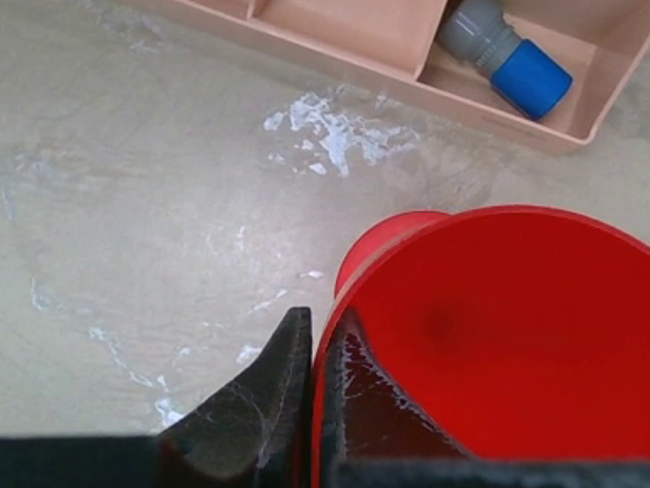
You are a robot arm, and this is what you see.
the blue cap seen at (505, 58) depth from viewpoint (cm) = 29.8
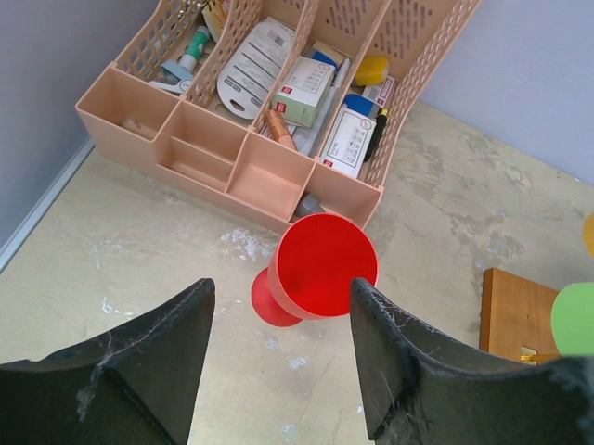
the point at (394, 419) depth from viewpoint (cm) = 8.0
